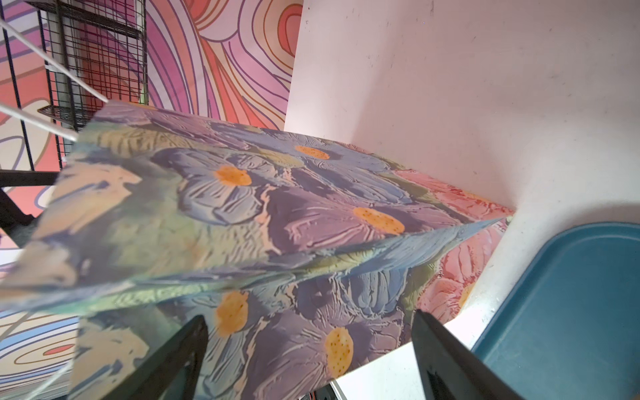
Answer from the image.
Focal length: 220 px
For alignment with the blue tray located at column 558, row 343, would you move the gripper left or right? Measured against the claw, the blue tray lies right.
Per the end effector's camera, does it need to go up or down to point at the blue tray? In the wrist camera frame, the gripper points at the blue tray by going down.
How far does the hand need to go straight ahead to be even with the blue tray in millimeters? No need to be exact. Looking down the gripper's axis, the fingertips are behind the blue tray by 39 millimetres.
